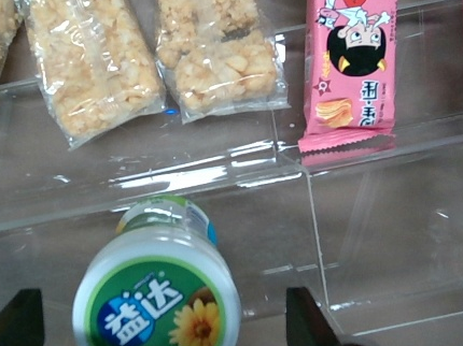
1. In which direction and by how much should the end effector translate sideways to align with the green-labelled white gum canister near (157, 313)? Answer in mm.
2 mm left
